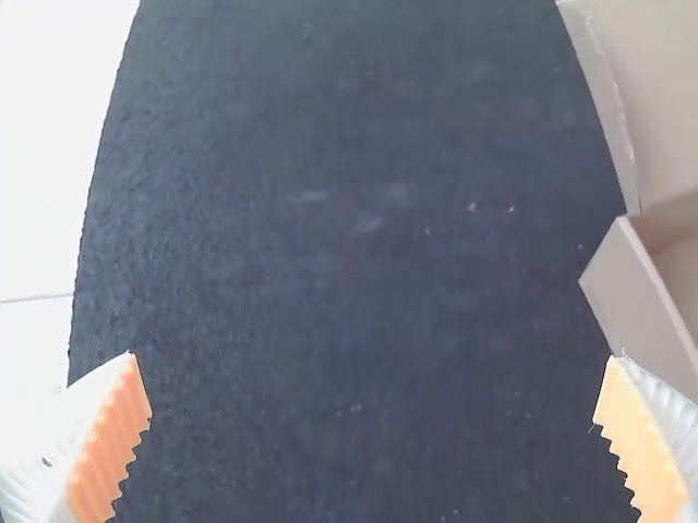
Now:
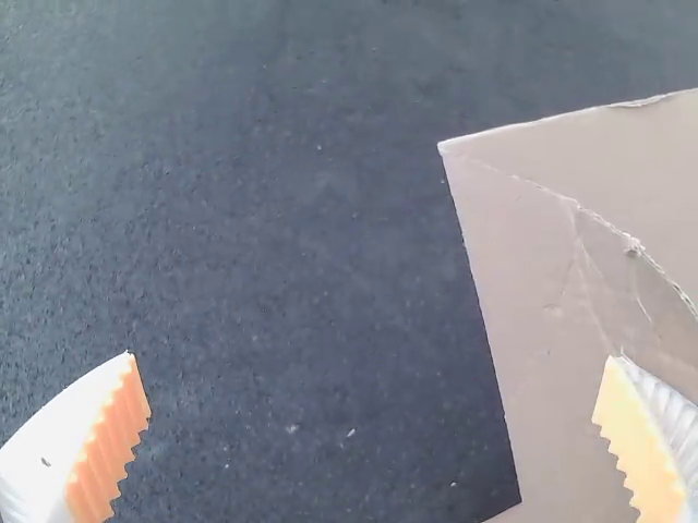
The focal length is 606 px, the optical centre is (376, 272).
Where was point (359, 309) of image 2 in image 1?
[511, 140]
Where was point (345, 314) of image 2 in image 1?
[502, 142]
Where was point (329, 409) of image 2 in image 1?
[496, 196]
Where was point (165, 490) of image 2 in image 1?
[381, 248]
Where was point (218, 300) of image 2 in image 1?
[417, 132]
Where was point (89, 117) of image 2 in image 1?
[302, 27]
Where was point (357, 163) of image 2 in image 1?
[501, 59]
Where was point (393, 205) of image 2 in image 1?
[527, 83]
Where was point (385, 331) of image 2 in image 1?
[529, 153]
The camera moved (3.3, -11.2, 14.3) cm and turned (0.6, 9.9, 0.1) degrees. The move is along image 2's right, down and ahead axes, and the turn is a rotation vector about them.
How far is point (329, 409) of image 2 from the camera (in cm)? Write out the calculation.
In image 1: (496, 196)
Lens distortion: small
Corrected for the turn = (496, 196) rotated by (-0.6, -9.9, -0.1) degrees = (390, 204)
Shift in y = 204 − 409 = -205 px
Pixels from centre = 204 − 272 = -68 px
Depth = (focal length × move down − pixels from centre × move ahead) ÷ shift = (606 × (-11.2) − (-68) × 14.3) ÷ (-205) = (-6787.2 − (-972.4)) ÷ (-205) = -5814.8 ÷ (-205) = 28.4 cm
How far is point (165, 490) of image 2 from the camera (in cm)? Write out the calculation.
In image 1: (381, 248)
Lens distortion: too large to triangulate
Depth by eye ≈ 24.5 cm
